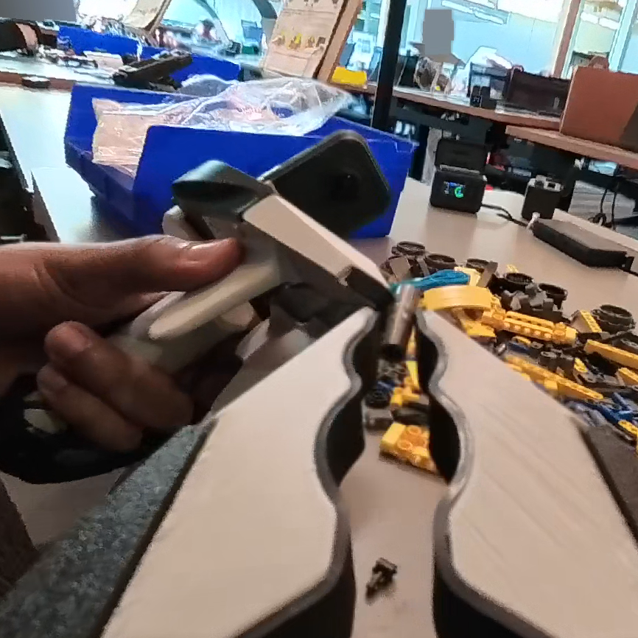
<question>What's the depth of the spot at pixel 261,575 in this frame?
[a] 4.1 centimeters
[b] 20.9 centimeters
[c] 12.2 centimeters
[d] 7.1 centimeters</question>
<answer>d</answer>
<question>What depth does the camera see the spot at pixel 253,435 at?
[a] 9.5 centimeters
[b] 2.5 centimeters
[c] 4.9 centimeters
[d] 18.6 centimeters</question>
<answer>a</answer>
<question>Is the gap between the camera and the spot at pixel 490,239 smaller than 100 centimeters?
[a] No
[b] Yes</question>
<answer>b</answer>
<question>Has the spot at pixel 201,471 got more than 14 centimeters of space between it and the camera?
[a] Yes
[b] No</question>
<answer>b</answer>
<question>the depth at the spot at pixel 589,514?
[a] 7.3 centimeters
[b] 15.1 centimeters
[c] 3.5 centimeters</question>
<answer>a</answer>
